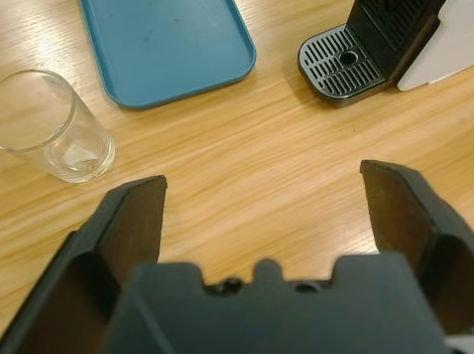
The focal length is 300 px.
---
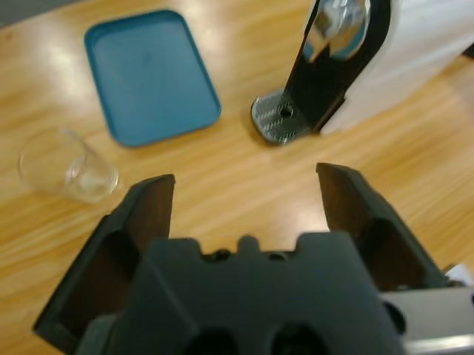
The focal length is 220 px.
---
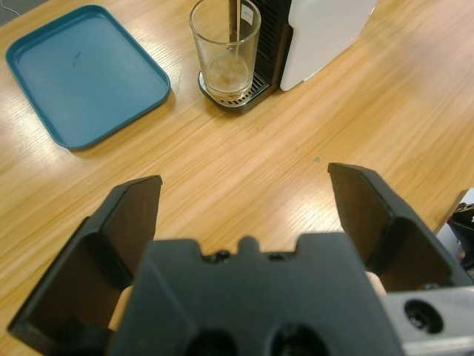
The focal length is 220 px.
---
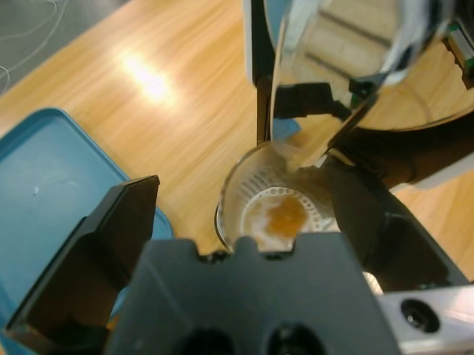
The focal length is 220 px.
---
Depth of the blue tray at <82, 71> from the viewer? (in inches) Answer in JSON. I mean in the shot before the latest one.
{"answer_in": 12.5}
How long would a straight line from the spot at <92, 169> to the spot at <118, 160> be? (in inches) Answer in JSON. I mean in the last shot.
{"answer_in": 1.1}
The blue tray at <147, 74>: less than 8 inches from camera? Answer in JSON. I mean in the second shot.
{"answer": false}
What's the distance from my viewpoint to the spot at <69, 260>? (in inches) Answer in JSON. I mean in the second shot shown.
{"answer_in": 11.1}
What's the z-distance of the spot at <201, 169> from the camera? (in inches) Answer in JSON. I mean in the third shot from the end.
{"answer_in": 13.0}
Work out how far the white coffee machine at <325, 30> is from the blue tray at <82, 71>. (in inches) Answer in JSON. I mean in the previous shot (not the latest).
{"answer_in": 13.4}
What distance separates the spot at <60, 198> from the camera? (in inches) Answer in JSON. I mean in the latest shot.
{"answer_in": 8.6}
